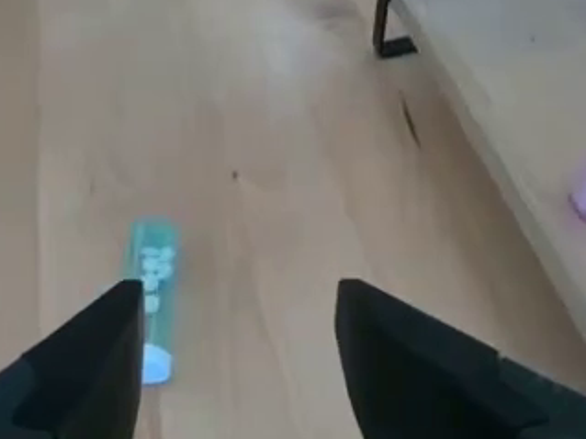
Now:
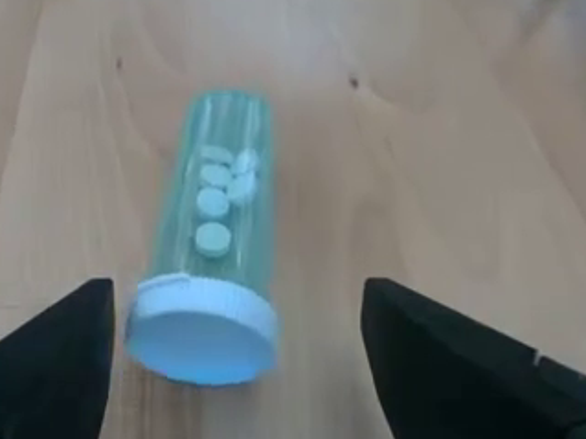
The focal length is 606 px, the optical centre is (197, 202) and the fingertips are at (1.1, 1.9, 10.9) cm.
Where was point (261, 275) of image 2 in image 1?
[171, 333]
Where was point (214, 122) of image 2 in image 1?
[146, 232]
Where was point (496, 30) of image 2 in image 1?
[327, 111]
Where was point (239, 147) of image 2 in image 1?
[162, 244]
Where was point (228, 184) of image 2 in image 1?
[158, 268]
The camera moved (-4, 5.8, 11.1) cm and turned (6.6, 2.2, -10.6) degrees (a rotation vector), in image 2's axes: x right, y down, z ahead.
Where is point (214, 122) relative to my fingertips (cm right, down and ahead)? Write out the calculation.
Match in image 1: (146, 232)
Lens distortion: small
Corrected for the turn = (146, 232) rotated by (-6.6, -2.2, 10.6) degrees = (111, 290)
Parallax in y = 290 - 122 = 168 px
Pixels from centre = 290 - 202 = 88 px
Depth = (focal length * move down - pixels from centre * move ahead) / parallax = (606 * 5.8 - 88 * 11.1) / 168 = (3514.8 - 976.8) / 168 = 2538 / 168 = 15.1 cm
Right of the camera = (x - centre x) * depth / focal length = (214 - 197) * 15.1 / 606 = 0.4 cm
Down from the camera = (y - centre y) * depth / focal length = (122 - 202) * 15.1 / 606 = -2.0 cm
Offset = (right, down, depth) - fingertips = (0.4, -2.0, 15.1) - (1.1, 1.9, 10.9) = (-0.7, -3.9, 4.2) cm
Would closing now pinch that exact spot? no
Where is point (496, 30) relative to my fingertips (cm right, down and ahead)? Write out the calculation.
Match in image 1: (327, 111)
Lens distortion: small
Corrected for the turn = (327, 111) rotated by (-6.6, -2.2, 10.6) degrees = (310, 204)
Parallax in x = 310 - 496 = -186 px
Pixels from centre = 310 - 197 = 113 px
Depth = (focal length * move right - pixels from centre * move ahead) / parallax = (606 * (-4) - 113 * 11.1) / (-186) = (-2424 - 1254.3) / (-186) = -3678.3 / (-186) = 19.8 cm
Right of the camera = (x - centre x) * depth / focal length = (496 - 197) * 19.8 / 606 = 9.8 cm
Down from the camera = (y - centre y) * depth / focal length = (30 - 202) * 19.8 / 606 = -5.6 cm
Offset = (right, down, depth) - fingertips = (9.8, -5.6, 19.8) - (1.1, 1.9, 10.9) = (8.7, -7.5, 8.9) cm
Would closing now pinch that exact spot? no
